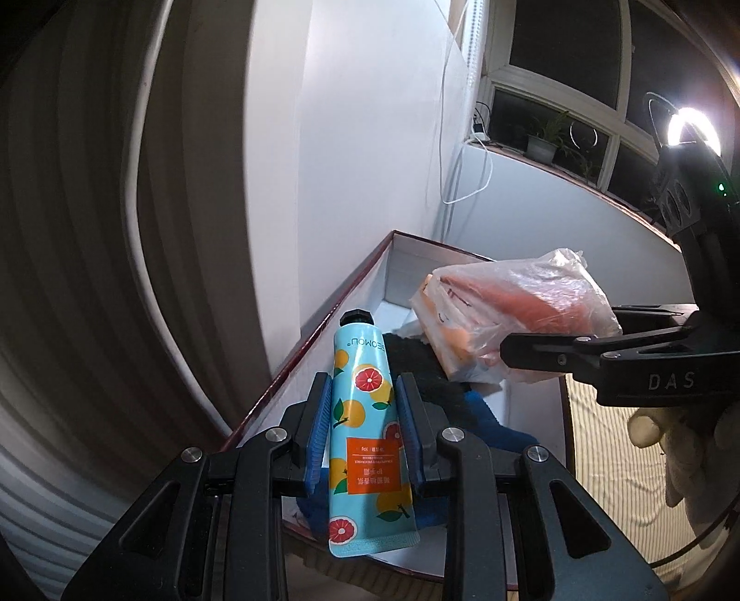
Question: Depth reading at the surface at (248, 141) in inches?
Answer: 3.1 inches

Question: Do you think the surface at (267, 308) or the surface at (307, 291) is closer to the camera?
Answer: The surface at (267, 308)

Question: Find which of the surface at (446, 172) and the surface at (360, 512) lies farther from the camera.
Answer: The surface at (446, 172)

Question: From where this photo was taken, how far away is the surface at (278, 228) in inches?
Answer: 4.7 inches

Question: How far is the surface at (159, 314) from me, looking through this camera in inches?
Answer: 3.9 inches

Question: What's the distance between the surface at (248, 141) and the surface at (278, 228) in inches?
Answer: 1.8 inches

